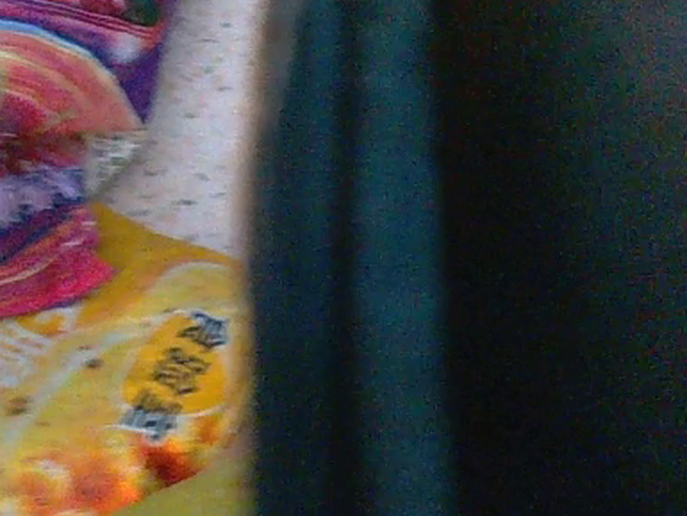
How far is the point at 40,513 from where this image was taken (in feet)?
0.438

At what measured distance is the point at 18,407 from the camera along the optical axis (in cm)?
14.2

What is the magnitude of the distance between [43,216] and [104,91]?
0.114 ft

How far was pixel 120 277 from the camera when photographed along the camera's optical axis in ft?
0.535

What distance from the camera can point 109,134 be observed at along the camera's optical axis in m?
0.170

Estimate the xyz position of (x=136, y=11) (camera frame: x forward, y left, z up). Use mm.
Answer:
(177, 54, 64)

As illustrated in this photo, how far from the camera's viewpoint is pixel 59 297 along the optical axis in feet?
0.514

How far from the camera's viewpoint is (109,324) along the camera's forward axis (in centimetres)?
15.6

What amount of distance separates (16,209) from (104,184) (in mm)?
47

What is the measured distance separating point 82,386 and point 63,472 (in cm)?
1.8

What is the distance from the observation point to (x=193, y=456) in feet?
0.474

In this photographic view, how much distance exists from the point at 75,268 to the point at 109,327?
15mm

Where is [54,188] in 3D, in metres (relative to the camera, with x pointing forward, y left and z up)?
(0.152, 0.065, 0.016)

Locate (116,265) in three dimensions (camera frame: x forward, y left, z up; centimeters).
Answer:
(16.5, 5.4, -0.2)

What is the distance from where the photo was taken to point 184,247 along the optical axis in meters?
0.176

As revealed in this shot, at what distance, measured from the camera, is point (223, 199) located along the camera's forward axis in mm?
194
